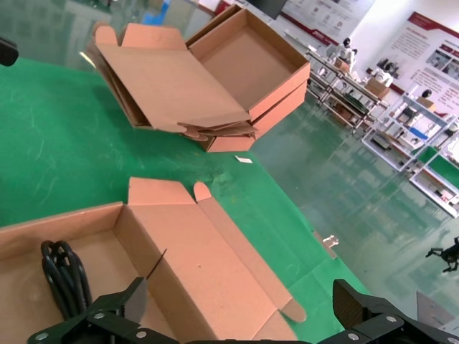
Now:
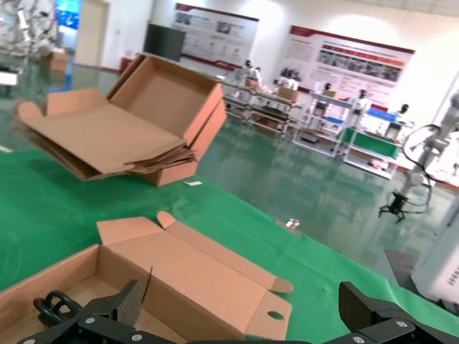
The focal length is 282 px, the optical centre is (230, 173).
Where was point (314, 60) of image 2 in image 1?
[423, 59]
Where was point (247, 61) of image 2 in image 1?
[347, 39]
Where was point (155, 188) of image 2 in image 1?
[203, 153]
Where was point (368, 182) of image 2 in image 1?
[426, 211]
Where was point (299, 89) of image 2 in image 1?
[392, 87]
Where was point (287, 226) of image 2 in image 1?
[324, 241]
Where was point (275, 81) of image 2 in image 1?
[369, 70]
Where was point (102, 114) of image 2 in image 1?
[175, 60]
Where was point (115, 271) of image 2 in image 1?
[130, 235]
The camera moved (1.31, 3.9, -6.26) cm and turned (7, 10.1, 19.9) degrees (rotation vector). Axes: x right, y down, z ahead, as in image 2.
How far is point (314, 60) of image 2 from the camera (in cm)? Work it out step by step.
Same point in image 1: (423, 59)
Lens distortion: small
With the camera's turn undone = (423, 59) rotated by (-7, -10.1, -19.9) degrees = (314, 62)
Shift in y = 62 − 60 = 2 px, too small to triangulate
Depth by eye ≈ 585.5 cm
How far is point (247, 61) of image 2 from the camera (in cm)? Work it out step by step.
Same point in image 1: (347, 39)
Lens distortion: small
With the camera's turn undone = (347, 39) rotated by (-7, -10.1, -19.9) degrees = (247, 63)
Shift in y = 63 − 61 = 2 px, too small to triangulate
Depth by eye ≈ 619.5 cm
